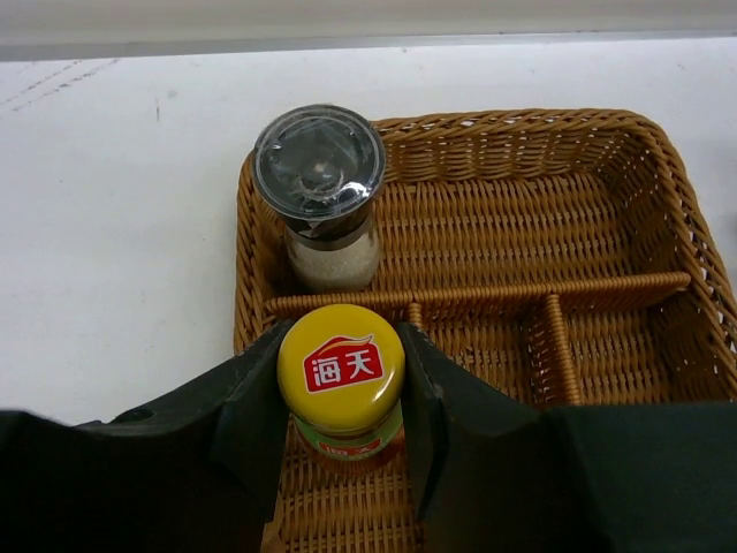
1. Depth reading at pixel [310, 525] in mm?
272
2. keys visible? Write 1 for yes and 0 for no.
0
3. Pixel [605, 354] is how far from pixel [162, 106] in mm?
410
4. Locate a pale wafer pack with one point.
not in view
